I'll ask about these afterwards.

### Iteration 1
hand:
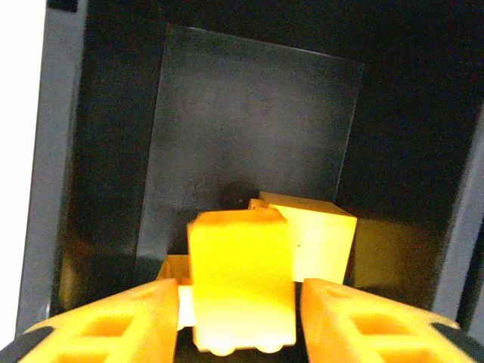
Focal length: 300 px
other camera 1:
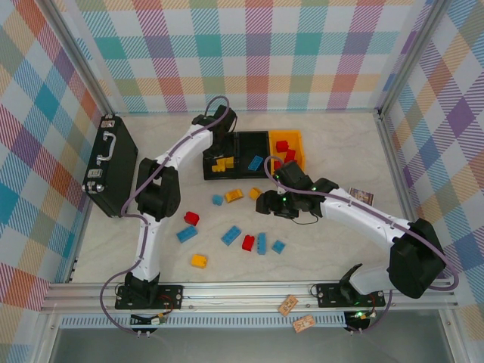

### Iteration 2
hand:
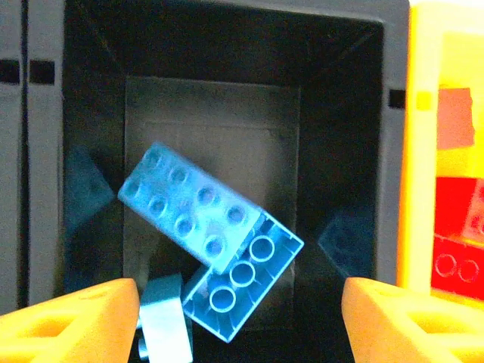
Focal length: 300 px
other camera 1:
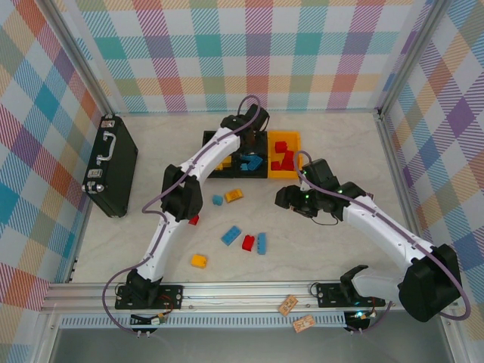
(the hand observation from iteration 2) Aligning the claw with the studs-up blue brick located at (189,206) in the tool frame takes 0.022 m to the left and 0.004 m up.
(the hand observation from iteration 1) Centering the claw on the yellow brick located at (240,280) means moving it 0.000 m to the right and 0.001 m up.
